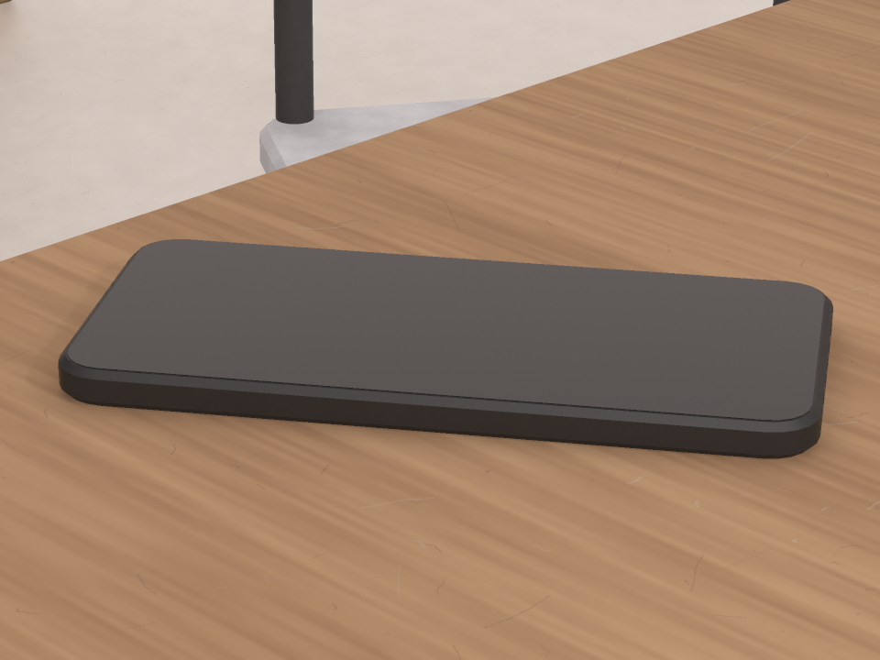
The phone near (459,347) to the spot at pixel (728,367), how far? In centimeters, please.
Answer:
5.5 cm.
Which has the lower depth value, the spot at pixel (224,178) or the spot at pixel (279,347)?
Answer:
The spot at pixel (279,347).
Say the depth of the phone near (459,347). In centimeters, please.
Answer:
57.9 cm.
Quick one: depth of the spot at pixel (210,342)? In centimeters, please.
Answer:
58.1 cm.
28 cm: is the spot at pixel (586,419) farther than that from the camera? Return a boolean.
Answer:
True
